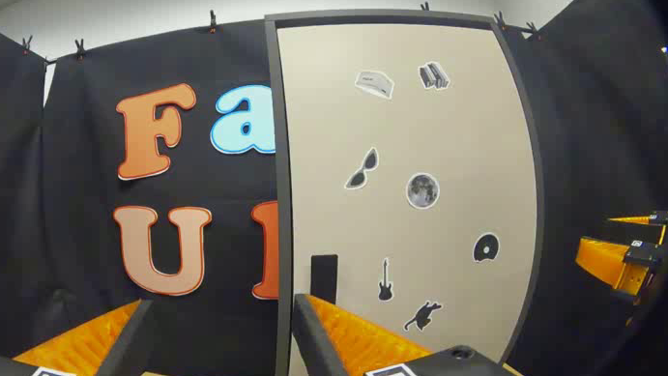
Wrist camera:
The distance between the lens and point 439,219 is 39.2 centimetres.
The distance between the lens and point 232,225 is 76.7 centimetres.
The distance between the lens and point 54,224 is 66.5 centimetres.
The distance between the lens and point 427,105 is 39.6 centimetres.
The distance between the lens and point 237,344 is 74.3 centimetres.
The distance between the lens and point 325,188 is 37.4 centimetres.
